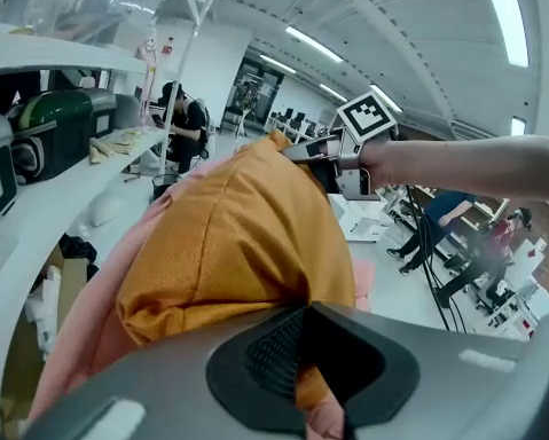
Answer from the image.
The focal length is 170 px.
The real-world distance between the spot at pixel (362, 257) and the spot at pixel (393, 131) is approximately 1.8 m.
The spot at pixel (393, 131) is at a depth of 0.2 m.
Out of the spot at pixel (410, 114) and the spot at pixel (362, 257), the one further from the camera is the spot at pixel (410, 114).
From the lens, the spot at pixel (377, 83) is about 3.1 m away.
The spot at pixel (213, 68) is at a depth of 3.2 m.
